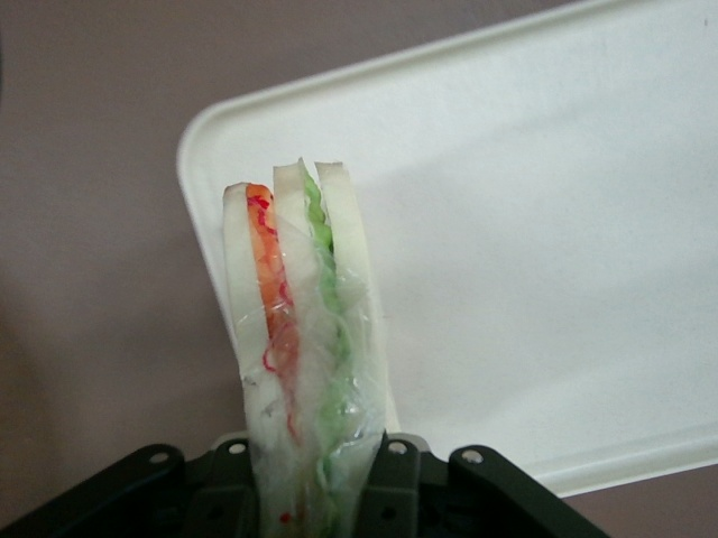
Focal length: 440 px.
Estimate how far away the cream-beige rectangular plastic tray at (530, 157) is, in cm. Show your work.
True size ≈ 23.7 cm
Opposite edges: (448, 40), (448, 453)
Size in pixels = 453 − 40 = 413 px
Depth = focal length × true size / size in pixels = 440 × 23.7 / 413 = 25.2 cm
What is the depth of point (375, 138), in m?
0.236
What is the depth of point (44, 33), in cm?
23.1
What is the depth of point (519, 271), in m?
0.248
